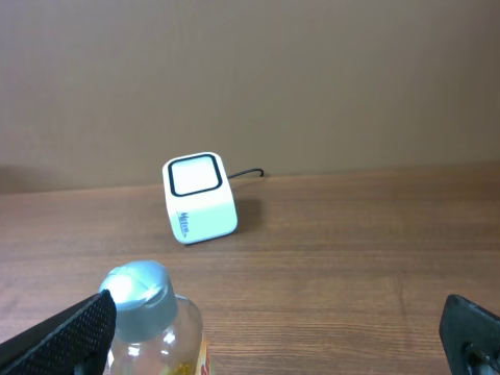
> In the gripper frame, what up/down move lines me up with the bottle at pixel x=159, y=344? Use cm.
down 5.9
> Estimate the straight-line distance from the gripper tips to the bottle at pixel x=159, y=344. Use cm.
8.9
